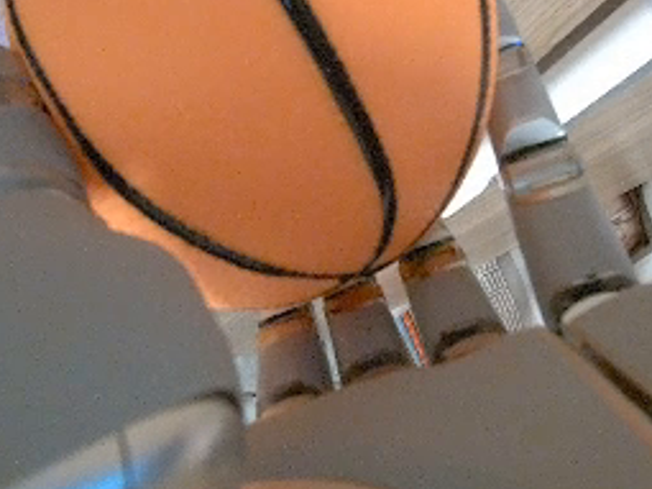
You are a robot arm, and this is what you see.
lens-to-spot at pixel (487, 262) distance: 78.0 cm.
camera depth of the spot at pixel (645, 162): 53.8 cm.
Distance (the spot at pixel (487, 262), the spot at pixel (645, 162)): 27.0 cm.
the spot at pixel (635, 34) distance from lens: 25.8 cm.
